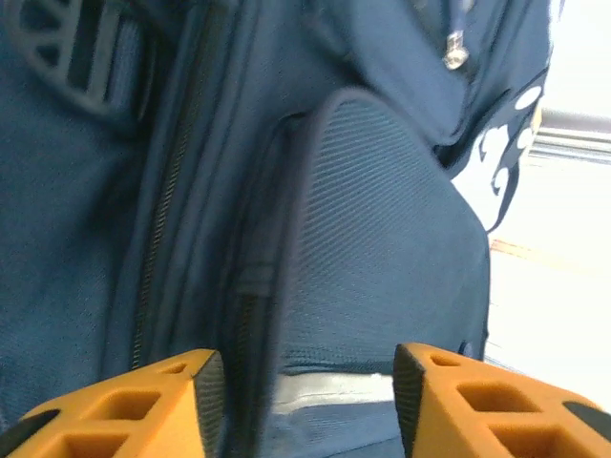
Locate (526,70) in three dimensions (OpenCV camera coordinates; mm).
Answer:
(142, -99, 233)

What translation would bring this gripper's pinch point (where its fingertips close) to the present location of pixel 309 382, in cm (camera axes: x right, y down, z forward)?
(0.2, 1.3, 1.9)

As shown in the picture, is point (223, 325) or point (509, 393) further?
point (223, 325)

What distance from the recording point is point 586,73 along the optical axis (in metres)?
0.64

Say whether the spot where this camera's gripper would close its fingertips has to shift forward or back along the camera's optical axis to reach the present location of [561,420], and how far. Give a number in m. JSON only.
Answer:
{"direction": "back", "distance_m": 0.036}

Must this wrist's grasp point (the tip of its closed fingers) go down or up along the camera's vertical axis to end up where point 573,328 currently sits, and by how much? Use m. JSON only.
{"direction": "down", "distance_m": 0.149}

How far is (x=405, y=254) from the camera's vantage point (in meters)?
0.15

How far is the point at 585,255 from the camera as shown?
68.5 centimetres

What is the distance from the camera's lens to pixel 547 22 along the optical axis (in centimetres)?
24.4

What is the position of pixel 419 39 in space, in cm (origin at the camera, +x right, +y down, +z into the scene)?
(4.7, -7.5, 14.8)

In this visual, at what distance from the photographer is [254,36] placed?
3.78 inches

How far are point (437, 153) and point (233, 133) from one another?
0.13 meters

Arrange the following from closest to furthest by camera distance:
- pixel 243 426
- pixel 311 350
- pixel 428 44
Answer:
pixel 243 426 → pixel 311 350 → pixel 428 44

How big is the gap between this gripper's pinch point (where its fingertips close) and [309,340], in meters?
0.02

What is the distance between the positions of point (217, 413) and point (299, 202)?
0.06 meters

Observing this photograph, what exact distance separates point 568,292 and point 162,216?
2.622 ft

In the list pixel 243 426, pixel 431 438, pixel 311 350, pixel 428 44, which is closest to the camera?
pixel 431 438

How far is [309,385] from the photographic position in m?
0.11

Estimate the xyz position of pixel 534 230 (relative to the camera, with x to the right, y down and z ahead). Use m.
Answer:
(0.466, 0.008, 0.740)

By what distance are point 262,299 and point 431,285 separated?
115mm

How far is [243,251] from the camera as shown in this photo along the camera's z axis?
0.10 meters

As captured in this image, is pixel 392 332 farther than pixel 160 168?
Yes

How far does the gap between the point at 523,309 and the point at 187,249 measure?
78.1cm

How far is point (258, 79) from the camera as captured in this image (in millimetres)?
100

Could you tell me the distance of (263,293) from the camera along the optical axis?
9.1cm

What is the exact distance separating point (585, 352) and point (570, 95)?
47.6cm

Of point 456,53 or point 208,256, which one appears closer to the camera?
point 208,256
